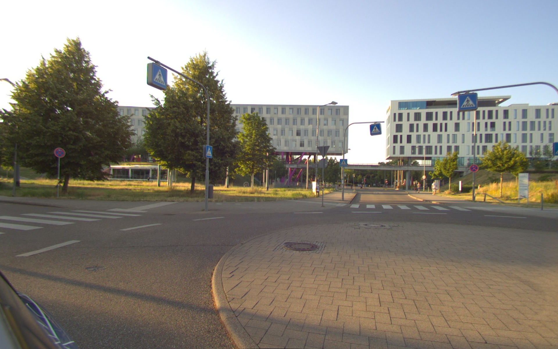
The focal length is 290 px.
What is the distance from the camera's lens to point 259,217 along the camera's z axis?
12037mm

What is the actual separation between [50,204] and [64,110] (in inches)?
268

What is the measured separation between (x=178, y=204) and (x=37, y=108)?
11486 mm

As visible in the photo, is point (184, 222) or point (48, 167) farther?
point (48, 167)

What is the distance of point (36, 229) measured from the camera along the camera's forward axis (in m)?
8.69

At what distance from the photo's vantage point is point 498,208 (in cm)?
1660

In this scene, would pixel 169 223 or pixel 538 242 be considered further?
pixel 169 223

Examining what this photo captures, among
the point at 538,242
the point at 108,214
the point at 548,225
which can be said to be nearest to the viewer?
the point at 538,242

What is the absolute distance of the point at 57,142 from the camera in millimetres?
18907

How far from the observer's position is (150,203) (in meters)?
17.1

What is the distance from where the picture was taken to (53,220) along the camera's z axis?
10409mm

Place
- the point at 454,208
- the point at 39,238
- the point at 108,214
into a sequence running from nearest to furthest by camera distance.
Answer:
1. the point at 39,238
2. the point at 108,214
3. the point at 454,208

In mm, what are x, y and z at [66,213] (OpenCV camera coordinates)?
(-9236, 1714, 12845)

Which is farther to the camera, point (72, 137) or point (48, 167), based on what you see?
point (48, 167)

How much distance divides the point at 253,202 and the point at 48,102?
1610cm

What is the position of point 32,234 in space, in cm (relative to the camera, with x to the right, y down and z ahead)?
(-667, 163, 798)

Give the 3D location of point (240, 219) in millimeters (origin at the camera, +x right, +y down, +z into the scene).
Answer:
(-1369, 1785, 11600)

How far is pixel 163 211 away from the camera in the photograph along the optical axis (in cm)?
1442

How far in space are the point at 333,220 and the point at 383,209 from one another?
22.6ft

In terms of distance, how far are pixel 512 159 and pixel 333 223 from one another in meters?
25.2

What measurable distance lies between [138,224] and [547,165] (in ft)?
276

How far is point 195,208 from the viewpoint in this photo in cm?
1543

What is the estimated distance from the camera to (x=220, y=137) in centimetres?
2030
